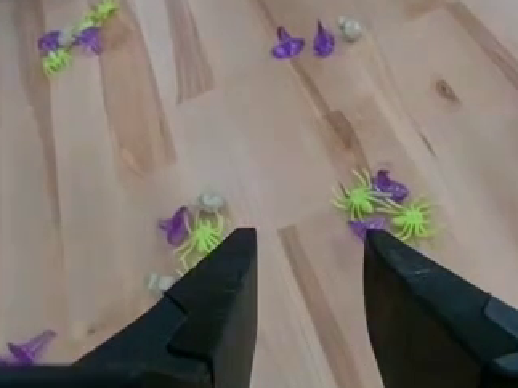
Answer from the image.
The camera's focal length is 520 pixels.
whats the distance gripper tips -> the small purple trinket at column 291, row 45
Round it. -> ~0.29 metres
